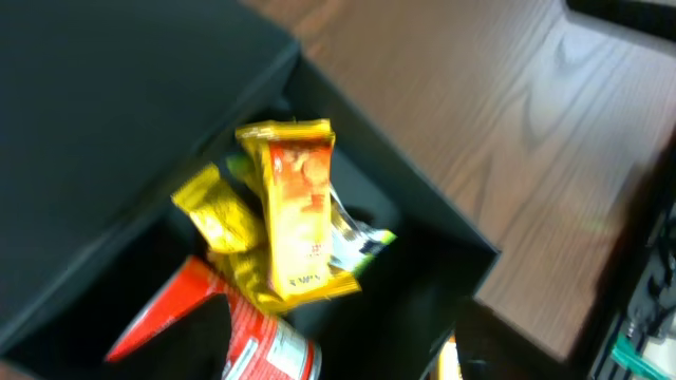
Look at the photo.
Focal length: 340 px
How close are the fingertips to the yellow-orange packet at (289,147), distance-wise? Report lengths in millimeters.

125 mm from the fingertips.

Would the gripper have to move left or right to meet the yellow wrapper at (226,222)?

Left, as far as I can tell.

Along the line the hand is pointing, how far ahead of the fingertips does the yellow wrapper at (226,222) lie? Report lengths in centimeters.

About 10.3 cm.

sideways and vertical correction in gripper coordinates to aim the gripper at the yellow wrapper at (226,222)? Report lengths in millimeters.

You'd move 67 mm left and 34 mm down.

